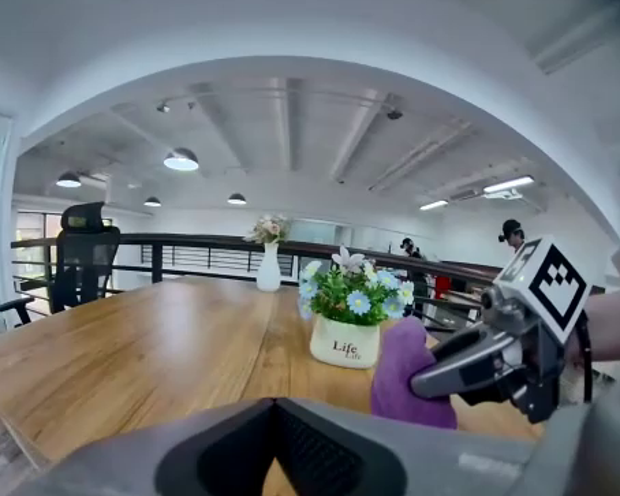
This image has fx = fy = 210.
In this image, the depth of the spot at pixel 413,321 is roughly 0.216 m.
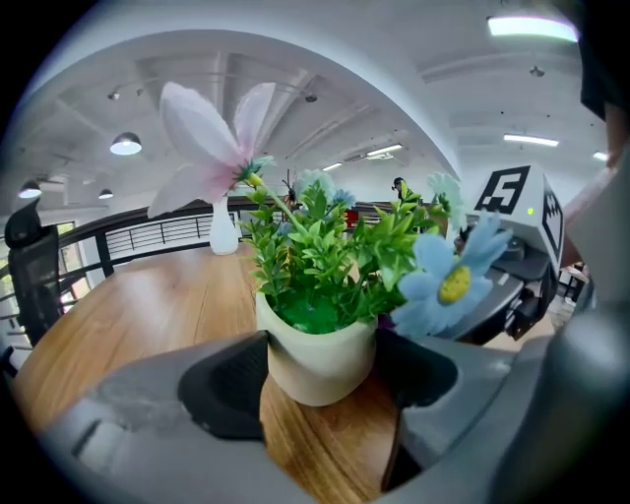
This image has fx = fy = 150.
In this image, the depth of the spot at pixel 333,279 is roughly 0.093 m.
